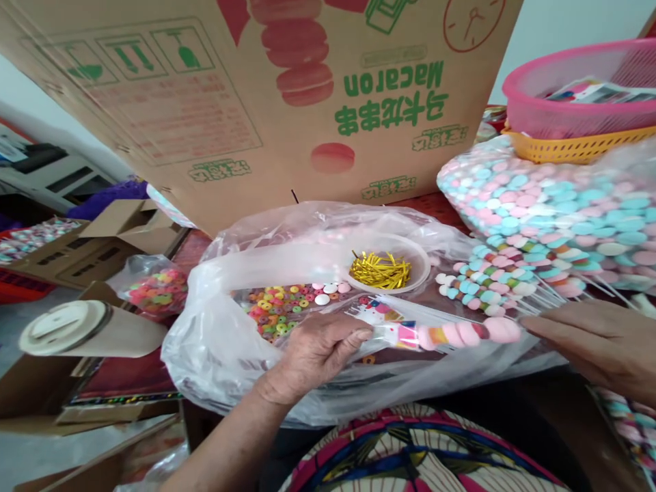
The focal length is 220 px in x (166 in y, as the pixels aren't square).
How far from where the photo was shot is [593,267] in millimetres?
287

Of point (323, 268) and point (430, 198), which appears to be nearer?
point (323, 268)

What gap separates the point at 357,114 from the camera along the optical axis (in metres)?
0.408

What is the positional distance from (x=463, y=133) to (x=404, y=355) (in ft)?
2.047

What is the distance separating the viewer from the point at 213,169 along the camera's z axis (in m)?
0.441

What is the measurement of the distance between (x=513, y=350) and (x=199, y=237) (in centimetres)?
76.6

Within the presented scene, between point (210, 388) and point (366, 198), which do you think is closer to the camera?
point (210, 388)

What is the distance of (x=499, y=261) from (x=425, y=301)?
0.160 metres

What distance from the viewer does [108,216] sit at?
56.47 inches

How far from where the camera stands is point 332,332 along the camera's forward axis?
21.8 cm

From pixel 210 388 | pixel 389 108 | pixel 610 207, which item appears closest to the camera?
pixel 210 388

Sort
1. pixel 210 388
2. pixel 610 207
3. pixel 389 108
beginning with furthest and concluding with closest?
1. pixel 389 108
2. pixel 610 207
3. pixel 210 388

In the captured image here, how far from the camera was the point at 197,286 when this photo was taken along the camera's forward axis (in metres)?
0.254

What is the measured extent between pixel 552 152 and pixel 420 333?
1.596ft

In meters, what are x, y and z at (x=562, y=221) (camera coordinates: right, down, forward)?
(0.374, -0.051, 0.311)

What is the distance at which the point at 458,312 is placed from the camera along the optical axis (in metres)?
0.349

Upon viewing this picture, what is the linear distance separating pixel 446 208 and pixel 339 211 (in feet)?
1.127

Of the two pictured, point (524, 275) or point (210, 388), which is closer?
point (210, 388)

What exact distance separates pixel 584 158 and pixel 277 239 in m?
0.592

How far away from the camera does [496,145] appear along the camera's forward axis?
484 millimetres

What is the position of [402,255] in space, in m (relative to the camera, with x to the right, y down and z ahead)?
(0.156, 0.026, 0.441)

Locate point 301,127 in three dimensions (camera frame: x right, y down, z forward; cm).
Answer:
(-4.6, -28.6, 40.7)

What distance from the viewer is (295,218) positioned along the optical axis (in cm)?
45.3
